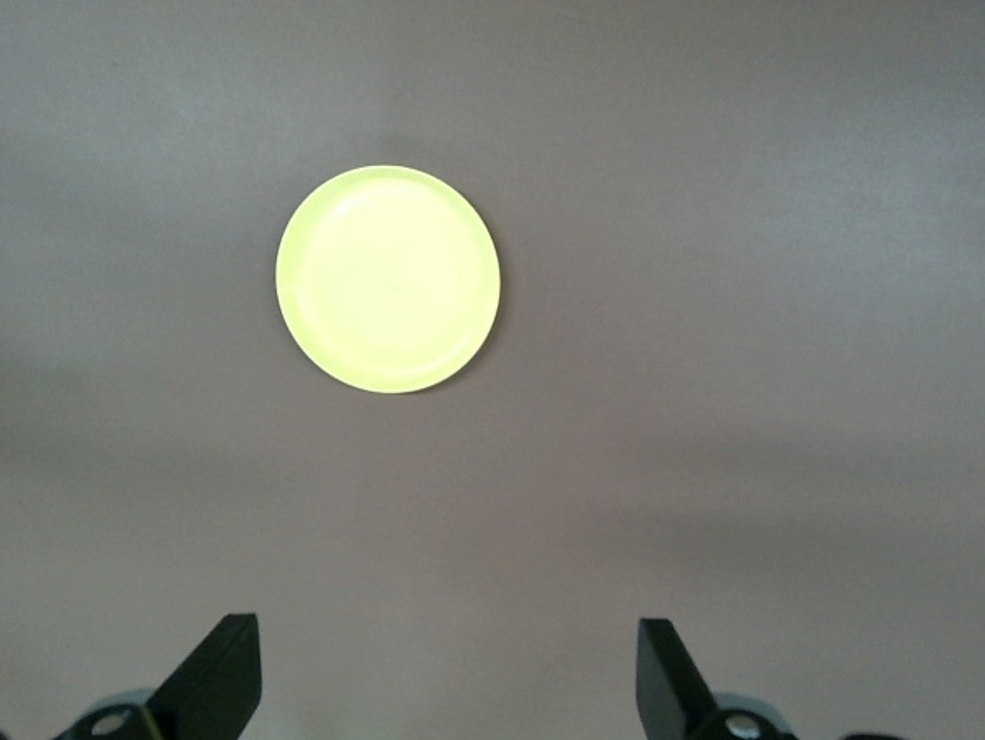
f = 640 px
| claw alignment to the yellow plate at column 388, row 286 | left by 7.7 centimeters; up by 11.2 centimeters |
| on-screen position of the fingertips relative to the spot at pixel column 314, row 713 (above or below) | above |
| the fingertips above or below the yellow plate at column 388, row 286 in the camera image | below |
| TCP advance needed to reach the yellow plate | 39.2 centimeters |
